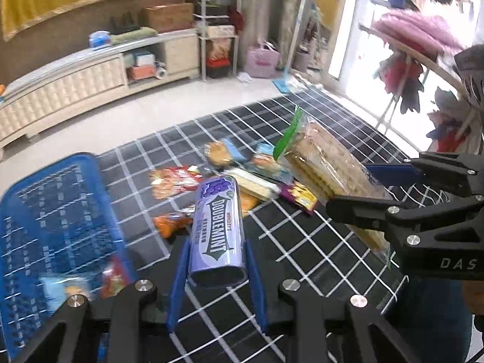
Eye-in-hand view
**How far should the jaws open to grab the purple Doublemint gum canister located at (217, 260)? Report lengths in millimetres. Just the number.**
25

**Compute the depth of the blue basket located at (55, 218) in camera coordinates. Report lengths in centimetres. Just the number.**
31.4

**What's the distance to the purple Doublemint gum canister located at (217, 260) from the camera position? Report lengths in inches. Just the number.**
3.7

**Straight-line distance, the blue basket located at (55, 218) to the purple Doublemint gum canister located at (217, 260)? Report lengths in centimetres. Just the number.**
34.8

